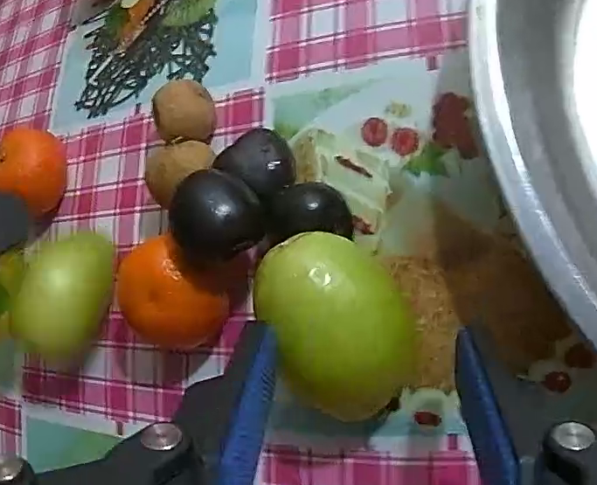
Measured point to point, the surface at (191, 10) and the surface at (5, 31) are 15.9 centimetres apart.
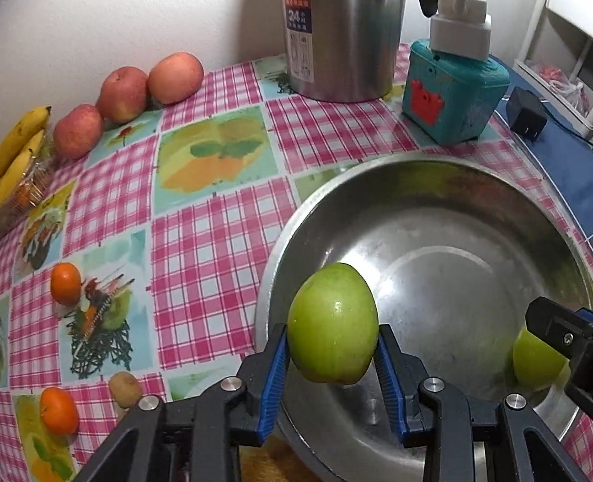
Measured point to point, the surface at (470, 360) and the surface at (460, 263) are 7.0 centimetres apart.
